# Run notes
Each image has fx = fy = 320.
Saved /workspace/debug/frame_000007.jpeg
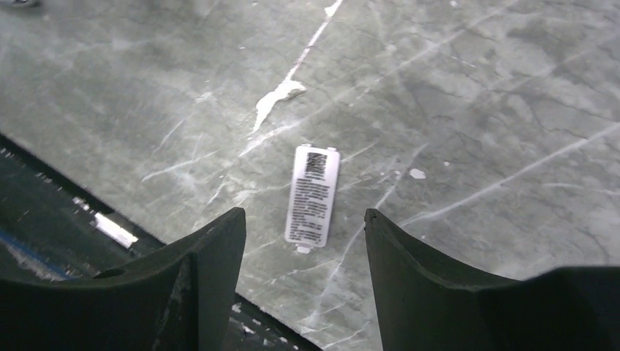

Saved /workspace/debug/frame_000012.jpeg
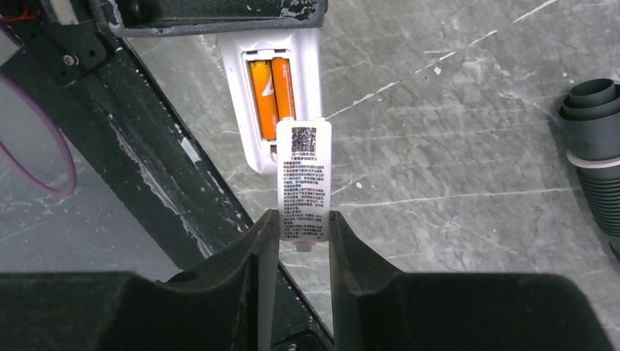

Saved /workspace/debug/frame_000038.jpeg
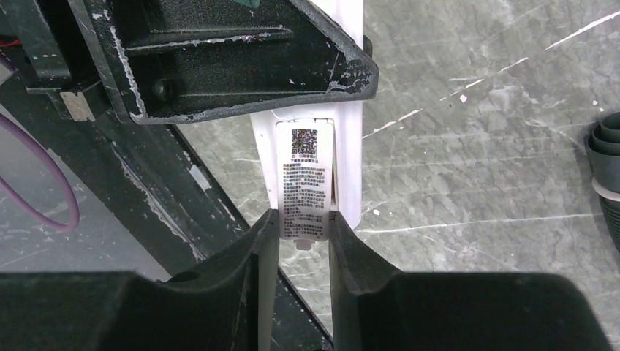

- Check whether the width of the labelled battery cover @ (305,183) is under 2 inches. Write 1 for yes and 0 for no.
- 1
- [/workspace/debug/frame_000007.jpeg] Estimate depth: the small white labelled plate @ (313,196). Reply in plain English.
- I'd say 7.1 inches.
